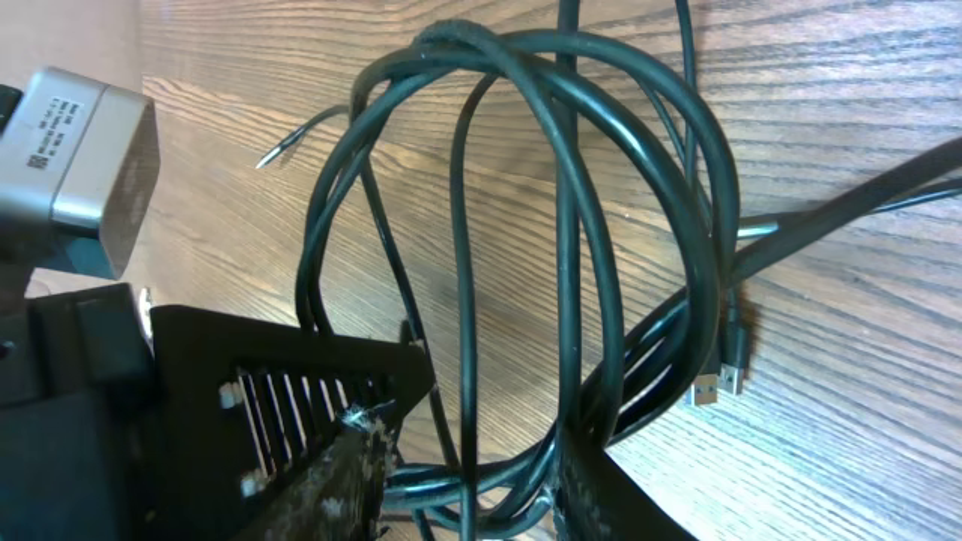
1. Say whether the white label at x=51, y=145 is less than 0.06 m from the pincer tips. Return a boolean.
false
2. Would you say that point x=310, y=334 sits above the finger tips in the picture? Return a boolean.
true
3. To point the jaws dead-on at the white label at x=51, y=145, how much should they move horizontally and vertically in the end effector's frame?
left 0.099 m, then up 0.050 m
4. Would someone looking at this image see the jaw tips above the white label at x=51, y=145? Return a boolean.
false
